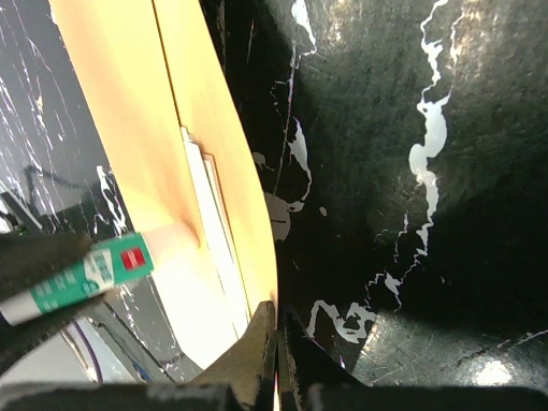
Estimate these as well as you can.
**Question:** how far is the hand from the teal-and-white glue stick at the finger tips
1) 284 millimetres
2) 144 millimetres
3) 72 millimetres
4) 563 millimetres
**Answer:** 3)

